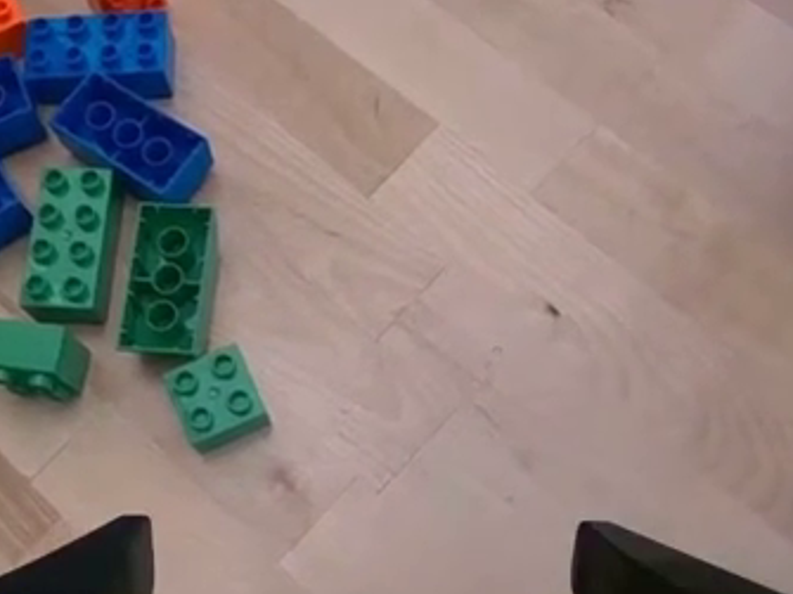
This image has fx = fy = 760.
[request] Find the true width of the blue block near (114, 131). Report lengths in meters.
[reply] 0.031 m
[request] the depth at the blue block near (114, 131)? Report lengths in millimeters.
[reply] 327 mm
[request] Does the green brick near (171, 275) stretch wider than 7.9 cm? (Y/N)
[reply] N
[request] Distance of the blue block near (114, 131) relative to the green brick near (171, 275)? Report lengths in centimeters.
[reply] 7.1 cm
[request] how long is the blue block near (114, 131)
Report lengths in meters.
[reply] 0.070 m
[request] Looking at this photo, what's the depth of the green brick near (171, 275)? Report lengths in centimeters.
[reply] 31.3 cm
